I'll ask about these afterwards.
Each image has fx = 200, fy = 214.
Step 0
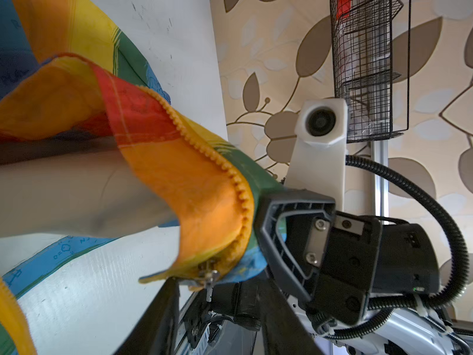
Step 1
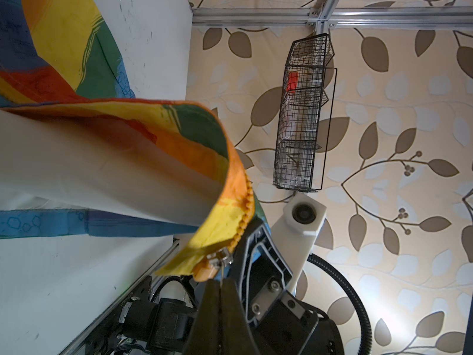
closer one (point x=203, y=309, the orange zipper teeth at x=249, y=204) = point x=203, y=309
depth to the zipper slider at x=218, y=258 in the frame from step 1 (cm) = 10.3
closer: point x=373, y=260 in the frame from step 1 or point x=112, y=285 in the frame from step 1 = point x=112, y=285 in the frame from step 1
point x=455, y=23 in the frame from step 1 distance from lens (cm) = 62.4
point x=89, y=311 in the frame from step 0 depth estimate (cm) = 20.9
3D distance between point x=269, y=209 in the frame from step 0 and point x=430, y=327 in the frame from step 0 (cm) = 38.4
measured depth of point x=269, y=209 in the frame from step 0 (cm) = 8.8
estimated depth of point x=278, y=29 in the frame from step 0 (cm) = 58.8
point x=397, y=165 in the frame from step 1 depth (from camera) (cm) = 65.3
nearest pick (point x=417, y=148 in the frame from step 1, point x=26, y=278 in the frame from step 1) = point x=26, y=278 in the frame from step 1
